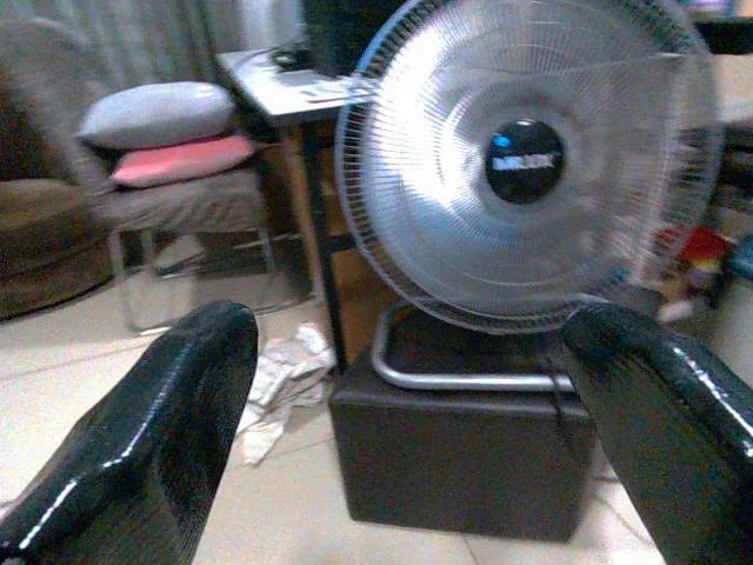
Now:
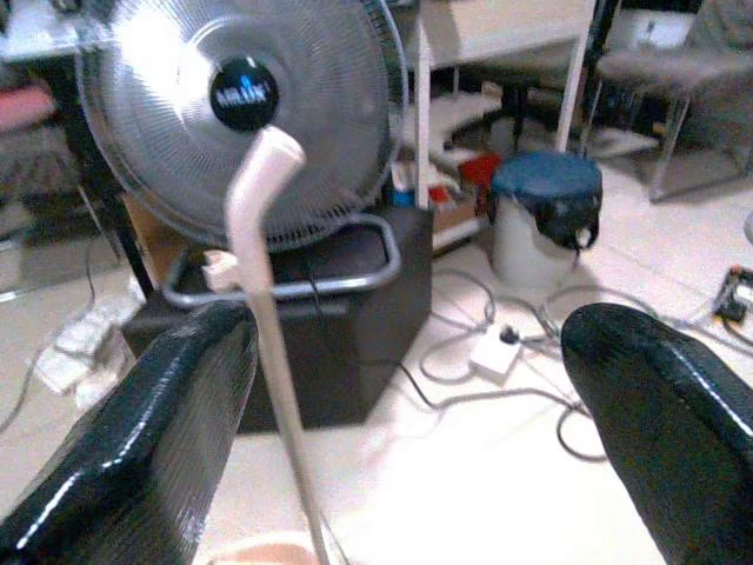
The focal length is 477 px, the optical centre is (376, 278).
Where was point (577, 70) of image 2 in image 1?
out of view
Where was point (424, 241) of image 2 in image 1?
hidden
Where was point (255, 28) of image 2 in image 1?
[543, 87]
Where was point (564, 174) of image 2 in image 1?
out of view
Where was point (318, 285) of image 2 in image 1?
[558, 380]
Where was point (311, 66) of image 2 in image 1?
[601, 130]
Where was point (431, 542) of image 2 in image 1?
out of view
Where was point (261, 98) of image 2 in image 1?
[546, 162]
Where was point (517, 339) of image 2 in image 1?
out of view
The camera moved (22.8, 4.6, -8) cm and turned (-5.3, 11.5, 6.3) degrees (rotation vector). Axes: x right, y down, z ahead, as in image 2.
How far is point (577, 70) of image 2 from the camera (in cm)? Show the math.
Same point in image 1: out of view, so can't triangulate
Estimated depth ~ 128.3 cm
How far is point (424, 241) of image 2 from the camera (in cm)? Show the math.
Same point in image 1: hidden, so can't triangulate
Estimated depth ~ 105.7 cm
